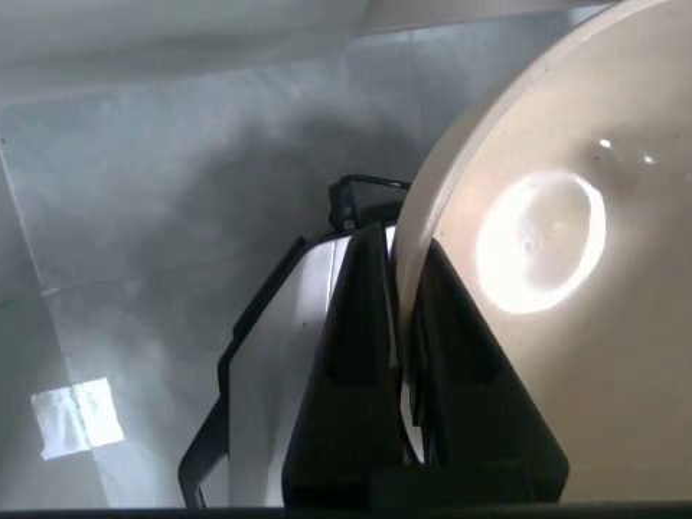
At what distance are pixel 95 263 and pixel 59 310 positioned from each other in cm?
8.1

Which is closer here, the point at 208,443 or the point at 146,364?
the point at 208,443

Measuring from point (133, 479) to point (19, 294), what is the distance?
0.318 meters

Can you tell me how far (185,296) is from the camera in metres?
0.644

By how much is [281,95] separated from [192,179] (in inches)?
6.17

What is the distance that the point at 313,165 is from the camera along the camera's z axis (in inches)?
24.90

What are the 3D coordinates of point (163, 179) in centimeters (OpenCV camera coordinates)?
(-23.2, -10.2, 60.7)

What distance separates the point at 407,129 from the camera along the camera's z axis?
0.639 meters

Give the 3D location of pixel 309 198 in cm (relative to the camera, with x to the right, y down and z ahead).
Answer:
(-5.0, -8.3, 64.4)

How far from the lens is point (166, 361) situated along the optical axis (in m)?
0.660

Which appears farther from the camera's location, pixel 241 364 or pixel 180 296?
pixel 180 296

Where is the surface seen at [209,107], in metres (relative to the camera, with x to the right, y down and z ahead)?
(-0.169, -0.189, 0.591)

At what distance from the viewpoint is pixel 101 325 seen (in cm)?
63.6

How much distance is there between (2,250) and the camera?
0.558 metres

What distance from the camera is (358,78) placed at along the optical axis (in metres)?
0.610

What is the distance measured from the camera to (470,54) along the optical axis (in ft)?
2.054

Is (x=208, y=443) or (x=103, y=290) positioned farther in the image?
(x=103, y=290)

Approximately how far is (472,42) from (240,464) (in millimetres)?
587

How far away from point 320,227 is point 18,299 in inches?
14.99

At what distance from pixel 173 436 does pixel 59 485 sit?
14.7 cm

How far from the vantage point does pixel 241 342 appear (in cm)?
46.2
